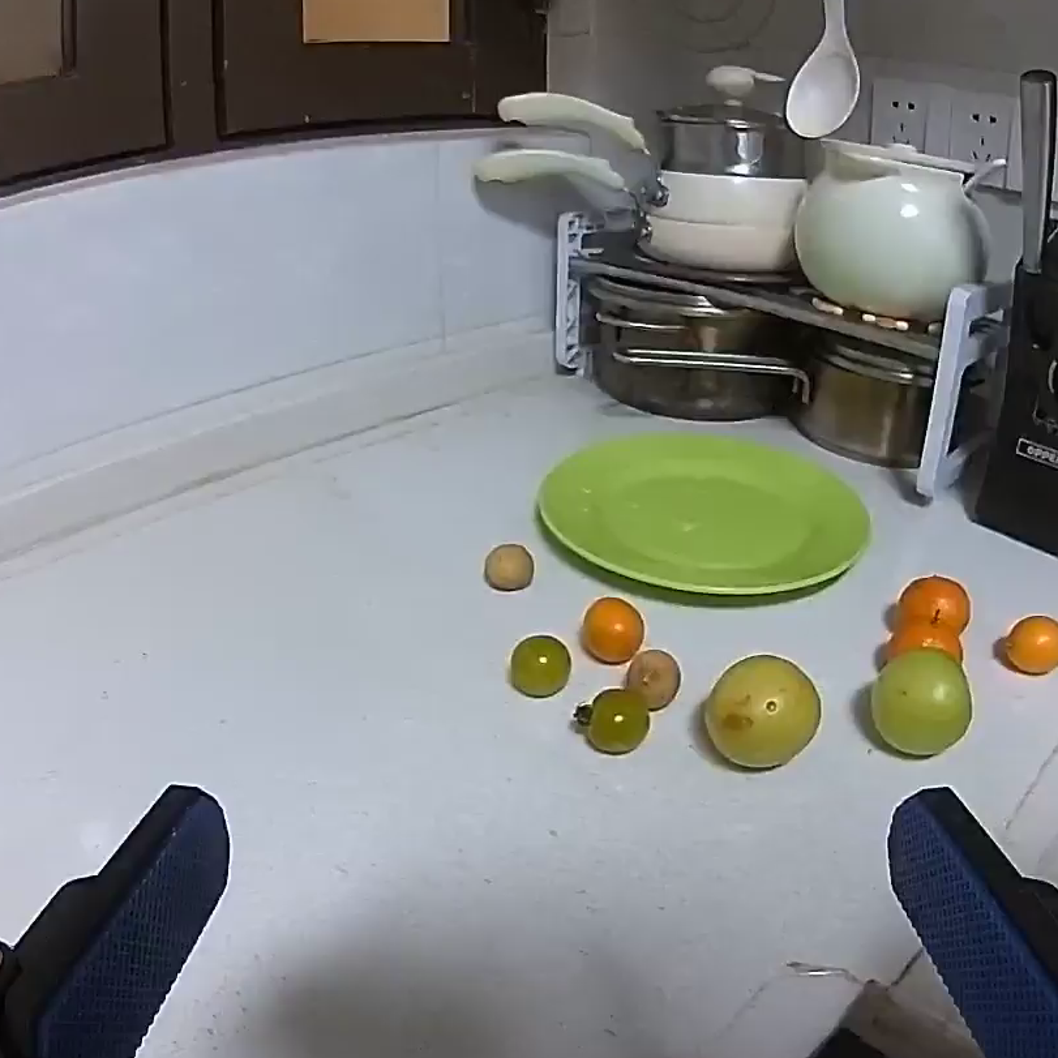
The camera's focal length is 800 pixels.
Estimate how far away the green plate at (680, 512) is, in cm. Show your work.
Real size ≈ 21.8 cm
Opposite edges: (538, 495), (868, 533)
Size in the image = √((868 − 538)² + (533 − 495)²) = 332 px
Depth = focal length × real size ÷ size in the image = 800 × 21.8 ÷ 332 = 52.5 cm
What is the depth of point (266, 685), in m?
0.39
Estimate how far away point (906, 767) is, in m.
0.34
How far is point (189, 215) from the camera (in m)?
0.51
